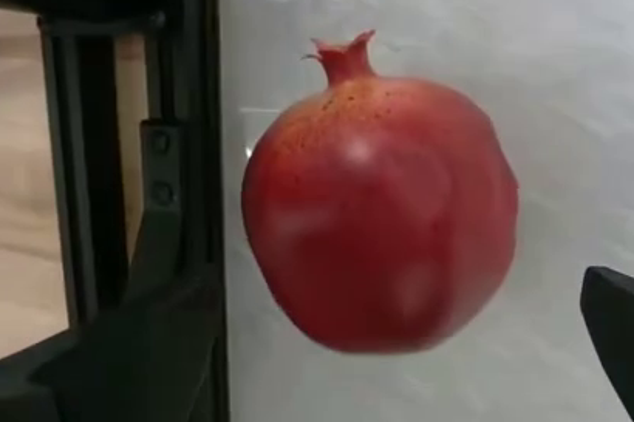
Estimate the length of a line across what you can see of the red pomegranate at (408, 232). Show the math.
Real span ≈ 8.0 cm
Opposite edges: (265, 132), (495, 292)
Span in pixels = √((495 − 265)² + (292 − 132)²) = 280 px
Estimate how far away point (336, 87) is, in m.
0.141
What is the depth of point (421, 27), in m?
0.179
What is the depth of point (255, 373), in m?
0.236
